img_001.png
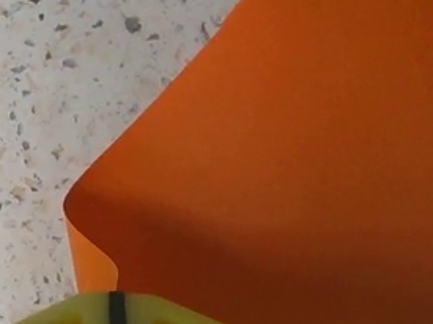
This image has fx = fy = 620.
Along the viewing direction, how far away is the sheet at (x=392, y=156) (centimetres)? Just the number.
13.1

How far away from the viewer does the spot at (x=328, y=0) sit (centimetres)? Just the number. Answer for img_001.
13.2

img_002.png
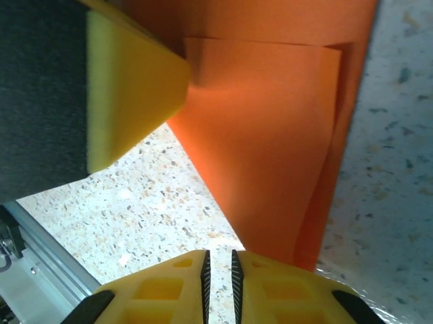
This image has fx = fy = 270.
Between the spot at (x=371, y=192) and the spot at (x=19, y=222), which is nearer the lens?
spot at (x=371, y=192)

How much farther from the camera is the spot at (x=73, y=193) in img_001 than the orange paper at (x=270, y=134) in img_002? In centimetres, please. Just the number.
4.9

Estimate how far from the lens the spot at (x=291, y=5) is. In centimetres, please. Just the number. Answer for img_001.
13.2

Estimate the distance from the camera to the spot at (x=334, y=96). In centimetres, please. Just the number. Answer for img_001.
13.1

